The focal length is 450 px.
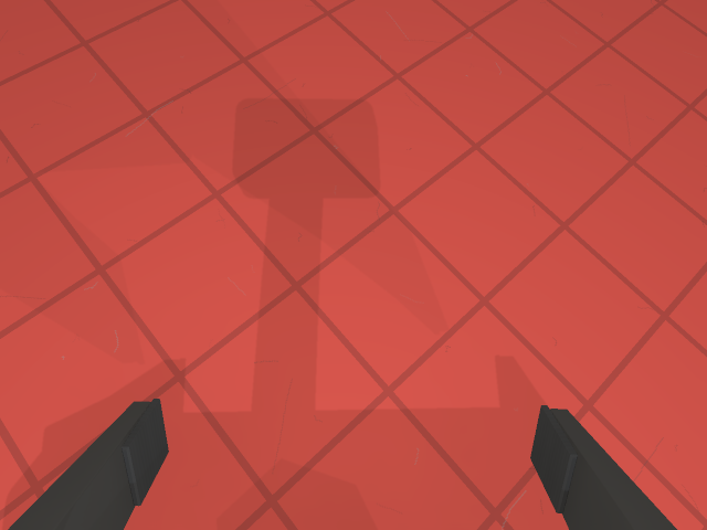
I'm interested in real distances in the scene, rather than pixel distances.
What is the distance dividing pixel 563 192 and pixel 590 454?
111mm

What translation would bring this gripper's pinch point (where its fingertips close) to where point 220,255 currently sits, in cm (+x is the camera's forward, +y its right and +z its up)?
(3.9, -4.6, 4.6)

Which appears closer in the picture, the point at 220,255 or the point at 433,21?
the point at 220,255

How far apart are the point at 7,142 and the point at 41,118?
0.049ft

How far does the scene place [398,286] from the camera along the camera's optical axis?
156 millimetres

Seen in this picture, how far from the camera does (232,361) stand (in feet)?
0.466

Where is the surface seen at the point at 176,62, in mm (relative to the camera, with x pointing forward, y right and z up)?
(186, -74, 85)

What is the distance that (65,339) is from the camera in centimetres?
14.1

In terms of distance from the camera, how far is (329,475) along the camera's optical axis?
13.2 centimetres

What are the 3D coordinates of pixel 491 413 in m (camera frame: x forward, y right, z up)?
(0.142, 0.044, -0.047)

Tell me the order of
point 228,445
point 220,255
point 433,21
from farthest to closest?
point 433,21
point 220,255
point 228,445

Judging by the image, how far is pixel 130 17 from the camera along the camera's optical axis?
19.3cm

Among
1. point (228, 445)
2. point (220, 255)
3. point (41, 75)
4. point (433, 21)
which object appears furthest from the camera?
point (433, 21)

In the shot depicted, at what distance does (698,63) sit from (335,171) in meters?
0.183

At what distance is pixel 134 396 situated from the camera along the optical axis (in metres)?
0.136

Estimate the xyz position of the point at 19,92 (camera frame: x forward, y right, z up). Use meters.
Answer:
(0.174, -0.131, 0.068)

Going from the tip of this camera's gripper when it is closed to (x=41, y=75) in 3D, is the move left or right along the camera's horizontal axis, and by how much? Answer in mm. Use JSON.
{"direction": "left", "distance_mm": 124}

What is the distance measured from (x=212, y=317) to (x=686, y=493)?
15.9 centimetres

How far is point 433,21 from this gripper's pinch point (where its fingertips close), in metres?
0.184

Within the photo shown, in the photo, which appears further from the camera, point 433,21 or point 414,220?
point 433,21

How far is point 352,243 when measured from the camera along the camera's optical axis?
16.1 cm

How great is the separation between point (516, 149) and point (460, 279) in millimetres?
64

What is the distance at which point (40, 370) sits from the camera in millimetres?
137

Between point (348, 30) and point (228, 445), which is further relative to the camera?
point (348, 30)

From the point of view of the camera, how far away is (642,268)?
0.545ft

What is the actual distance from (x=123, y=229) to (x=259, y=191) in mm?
49
